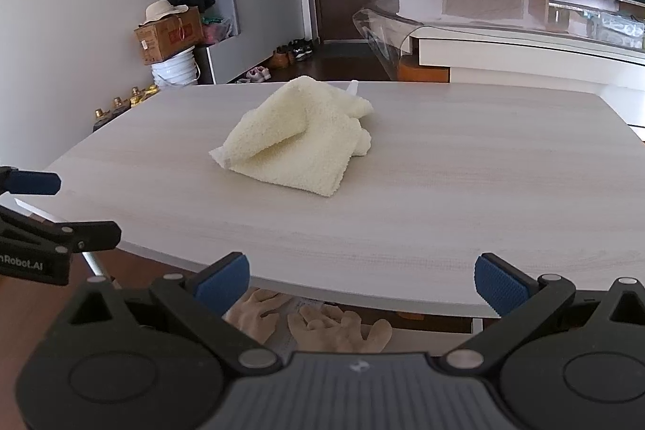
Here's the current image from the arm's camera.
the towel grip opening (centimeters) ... 11.5
